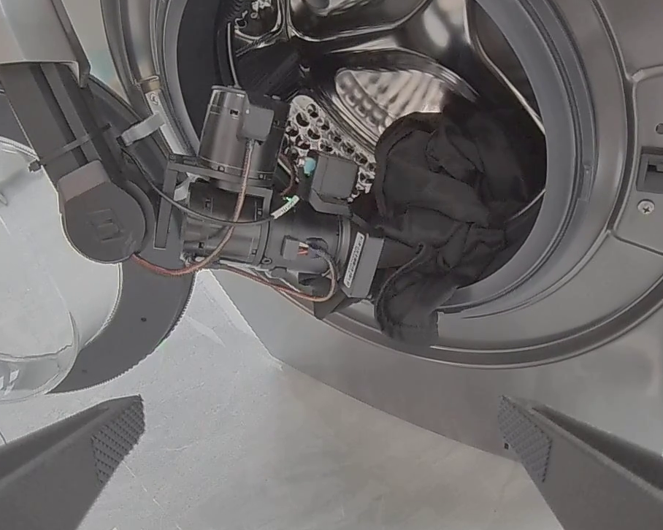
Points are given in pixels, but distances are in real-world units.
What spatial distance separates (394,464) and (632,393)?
36.1 centimetres

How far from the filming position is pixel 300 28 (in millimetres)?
492

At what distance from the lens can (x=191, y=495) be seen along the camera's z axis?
1.861 feet

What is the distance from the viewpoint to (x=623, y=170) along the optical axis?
150 millimetres

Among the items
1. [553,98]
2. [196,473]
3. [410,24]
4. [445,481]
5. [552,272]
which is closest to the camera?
[553,98]

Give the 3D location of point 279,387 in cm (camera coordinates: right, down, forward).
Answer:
(-9.2, 22.3, 67.9)

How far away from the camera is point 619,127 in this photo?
13.8cm

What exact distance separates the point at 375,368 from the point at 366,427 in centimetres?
16.3

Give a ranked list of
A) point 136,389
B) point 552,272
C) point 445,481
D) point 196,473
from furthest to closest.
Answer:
point 136,389 → point 196,473 → point 445,481 → point 552,272

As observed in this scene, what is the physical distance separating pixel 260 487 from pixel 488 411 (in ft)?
1.212

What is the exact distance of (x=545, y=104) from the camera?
0.149 m

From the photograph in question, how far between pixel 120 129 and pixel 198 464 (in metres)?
0.560

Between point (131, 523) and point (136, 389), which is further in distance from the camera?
point (136, 389)

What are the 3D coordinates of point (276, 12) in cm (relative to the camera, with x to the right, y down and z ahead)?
(-7.9, -37.0, 47.8)

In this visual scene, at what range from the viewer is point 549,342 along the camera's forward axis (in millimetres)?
265

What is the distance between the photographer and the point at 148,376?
782 mm

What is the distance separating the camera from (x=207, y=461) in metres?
0.607

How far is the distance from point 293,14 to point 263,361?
0.614 m

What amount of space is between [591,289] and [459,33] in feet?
1.042

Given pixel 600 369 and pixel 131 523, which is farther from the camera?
pixel 131 523

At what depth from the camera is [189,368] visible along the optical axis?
769 millimetres

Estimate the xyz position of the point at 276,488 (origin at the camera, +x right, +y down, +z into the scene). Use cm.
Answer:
(-8.0, 34.6, 54.7)

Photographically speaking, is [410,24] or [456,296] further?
[410,24]
